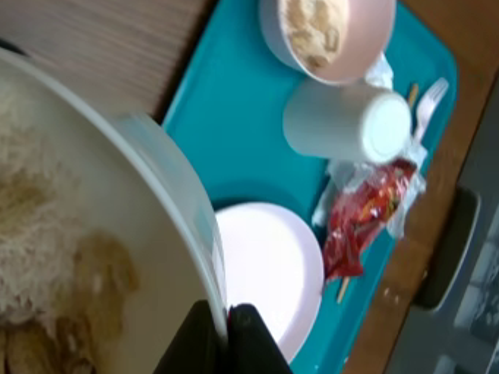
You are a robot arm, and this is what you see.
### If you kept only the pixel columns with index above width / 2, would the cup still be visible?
Yes

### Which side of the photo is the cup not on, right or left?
Left

